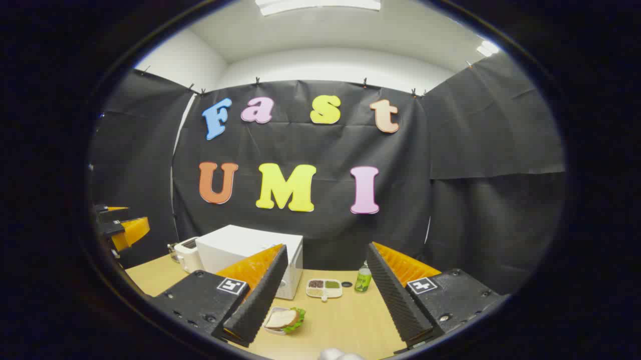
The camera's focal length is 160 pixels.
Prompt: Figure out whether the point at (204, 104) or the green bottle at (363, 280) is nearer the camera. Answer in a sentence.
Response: The green bottle at (363, 280) is closer to the camera.

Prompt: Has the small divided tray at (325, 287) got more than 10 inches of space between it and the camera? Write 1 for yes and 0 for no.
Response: 1

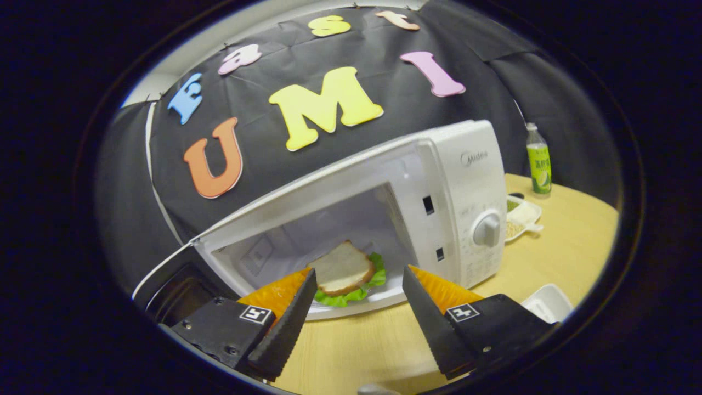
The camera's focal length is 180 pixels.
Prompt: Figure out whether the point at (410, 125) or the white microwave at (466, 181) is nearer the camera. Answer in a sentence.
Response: The white microwave at (466, 181) is closer to the camera.

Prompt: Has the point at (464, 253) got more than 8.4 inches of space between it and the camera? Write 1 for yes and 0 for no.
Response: 0

